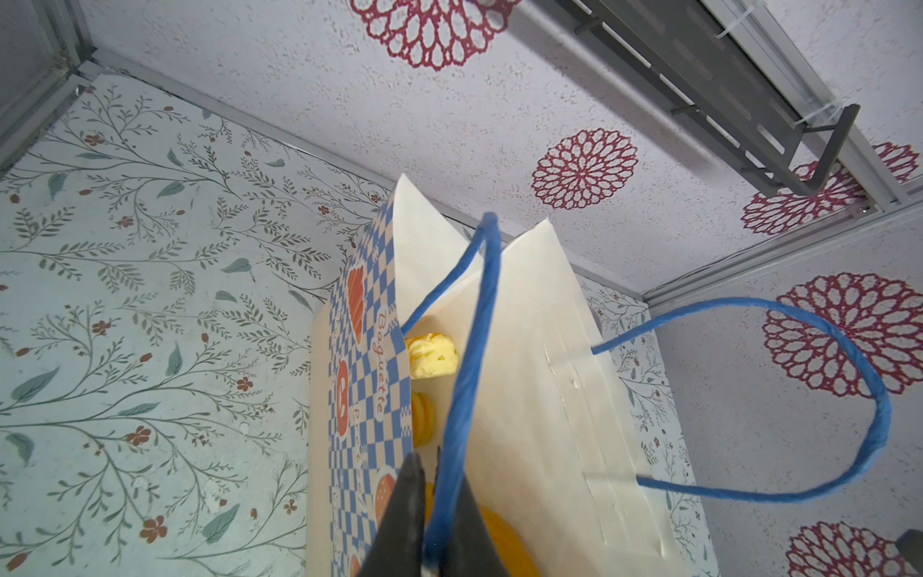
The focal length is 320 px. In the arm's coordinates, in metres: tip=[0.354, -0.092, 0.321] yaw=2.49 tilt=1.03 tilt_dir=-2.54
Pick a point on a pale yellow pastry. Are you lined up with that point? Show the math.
Pale yellow pastry: at (430, 349)
Going straight down, the gripper lands at: (295, 473)
Gap right in the image ≈ 0.105 m
Gap up in the image ≈ 0.109 m
Image right, in the arm's axes = (cos(yaw), sin(yaw)) = (cos(2.49), sin(2.49)) = (-0.795, 0.606)
Image up, in the arm's axes = (-sin(yaw), cos(yaw)) = (-0.606, -0.795)
Move = gap right × image right + gap up × image up = 0.105 × (-0.795, 0.606) + 0.109 × (-0.606, -0.795) = (-0.150, -0.023) m
New position = tip + move = (0.354, -0.092) + (-0.150, -0.023) = (0.204, -0.115) m
Length of the move = √((-0.150)² + (-0.023)²) = 0.152 m
Lined up (within 0.02 m)? 0.152 ≥ 0.02, so no
